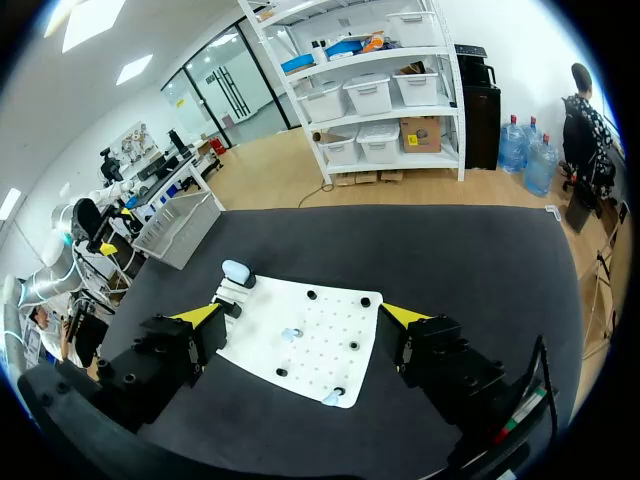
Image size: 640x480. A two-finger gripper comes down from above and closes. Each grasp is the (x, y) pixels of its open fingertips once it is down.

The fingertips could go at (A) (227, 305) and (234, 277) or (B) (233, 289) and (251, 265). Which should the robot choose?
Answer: B

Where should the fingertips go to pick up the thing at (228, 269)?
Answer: [[234, 289], [248, 266]]

